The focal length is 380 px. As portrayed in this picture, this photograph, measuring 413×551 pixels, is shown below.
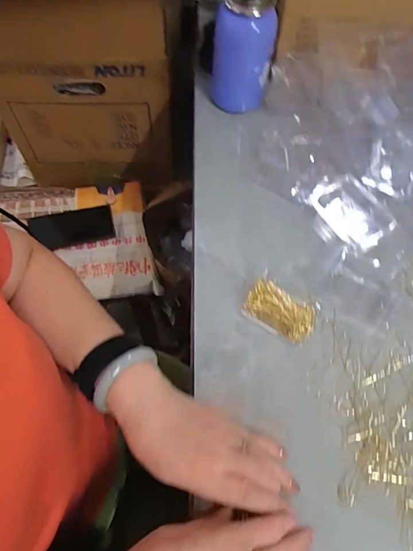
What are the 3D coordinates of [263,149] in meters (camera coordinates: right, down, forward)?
(0.074, -0.165, 0.500)

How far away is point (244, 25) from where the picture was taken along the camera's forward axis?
0.439 metres

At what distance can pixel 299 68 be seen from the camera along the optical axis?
53.9cm

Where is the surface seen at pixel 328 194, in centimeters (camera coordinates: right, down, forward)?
(14.9, -9.8, 46.6)

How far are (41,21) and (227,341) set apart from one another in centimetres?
54.9

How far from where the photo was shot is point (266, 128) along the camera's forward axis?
51.2 cm

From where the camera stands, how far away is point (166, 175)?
862 mm

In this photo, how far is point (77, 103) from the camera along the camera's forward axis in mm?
692

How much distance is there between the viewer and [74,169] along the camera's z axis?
0.847 metres

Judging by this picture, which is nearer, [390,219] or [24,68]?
[390,219]

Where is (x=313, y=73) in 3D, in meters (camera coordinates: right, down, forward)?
(0.152, -0.286, 0.542)

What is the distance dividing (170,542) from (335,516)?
0.479 feet

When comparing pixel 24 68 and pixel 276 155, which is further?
pixel 24 68

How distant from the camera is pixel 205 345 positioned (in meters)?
0.394

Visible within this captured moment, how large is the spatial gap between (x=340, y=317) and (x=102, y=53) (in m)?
0.539

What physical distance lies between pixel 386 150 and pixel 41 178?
72.3 cm

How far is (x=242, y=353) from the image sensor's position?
0.389m

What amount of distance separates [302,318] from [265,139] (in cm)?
25.1

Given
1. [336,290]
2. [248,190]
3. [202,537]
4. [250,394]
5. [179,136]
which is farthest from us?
[179,136]

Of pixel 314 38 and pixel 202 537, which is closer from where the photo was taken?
pixel 202 537

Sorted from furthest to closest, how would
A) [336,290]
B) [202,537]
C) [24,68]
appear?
[24,68] > [336,290] > [202,537]

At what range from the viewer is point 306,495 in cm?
33.2

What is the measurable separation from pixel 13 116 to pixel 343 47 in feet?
1.933
